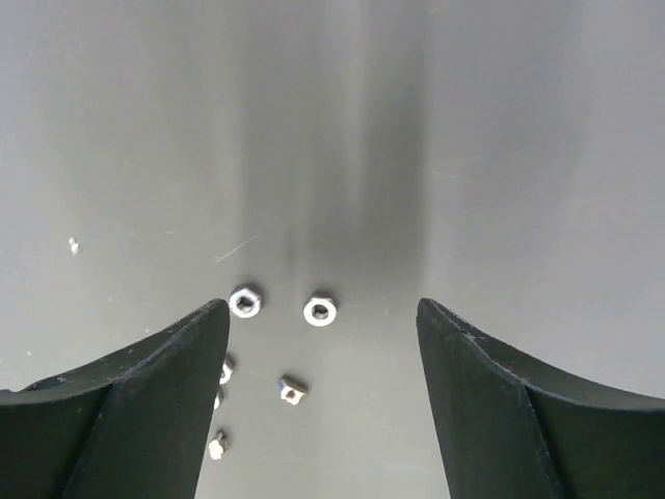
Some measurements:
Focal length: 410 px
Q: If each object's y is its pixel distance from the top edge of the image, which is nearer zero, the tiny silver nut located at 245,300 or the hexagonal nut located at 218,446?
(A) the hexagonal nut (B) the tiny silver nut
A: (B)
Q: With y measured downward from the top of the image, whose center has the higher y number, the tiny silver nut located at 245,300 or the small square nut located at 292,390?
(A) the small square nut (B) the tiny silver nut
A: (A)
